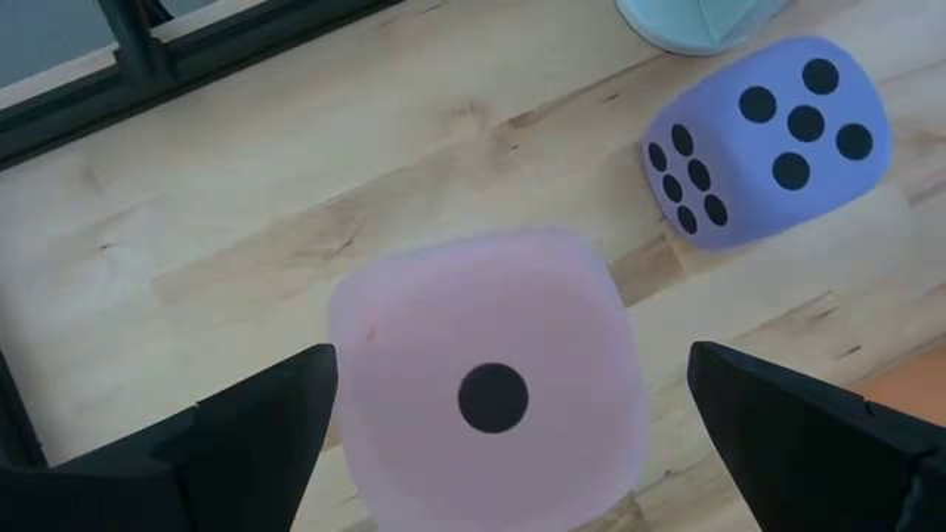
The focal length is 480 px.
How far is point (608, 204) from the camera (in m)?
0.286
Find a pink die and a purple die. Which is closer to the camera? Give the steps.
Pink die: pixel (494, 415), depth: about 11.6 cm
Purple die: pixel (770, 141), depth: about 20.8 cm
Compare the depths: 11.6 < 20.8
Closer to the camera: pink die
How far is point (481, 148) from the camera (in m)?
0.286
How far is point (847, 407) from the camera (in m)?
0.072
